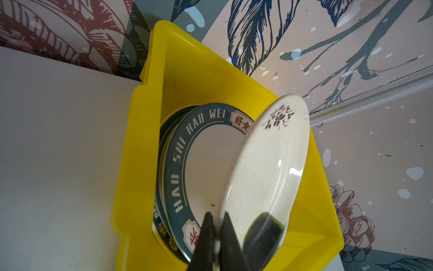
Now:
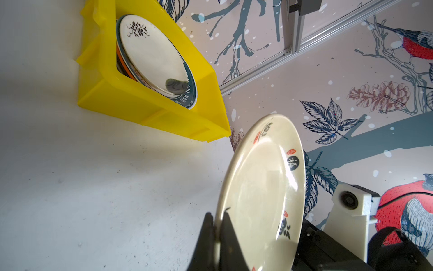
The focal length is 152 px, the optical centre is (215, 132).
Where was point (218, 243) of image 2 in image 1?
on the gripper
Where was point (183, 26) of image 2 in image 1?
[265, 70]
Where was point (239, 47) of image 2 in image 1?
[353, 72]
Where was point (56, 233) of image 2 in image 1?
out of view
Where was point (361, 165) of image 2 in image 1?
out of view
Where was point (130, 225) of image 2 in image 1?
out of view
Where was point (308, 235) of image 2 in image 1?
out of view
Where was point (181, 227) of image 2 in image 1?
out of view
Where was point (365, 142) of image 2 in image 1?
out of view
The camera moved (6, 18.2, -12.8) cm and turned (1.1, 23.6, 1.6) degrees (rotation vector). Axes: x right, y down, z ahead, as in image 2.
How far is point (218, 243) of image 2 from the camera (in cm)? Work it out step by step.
In image 1: it moves with the camera, so can't triangulate
Depth ~ 7.3 cm
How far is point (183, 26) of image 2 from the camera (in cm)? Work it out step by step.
In image 1: (265, 70)
Lens distortion: small, but non-square pixels can throw off triangulation
Depth ~ 44.7 cm
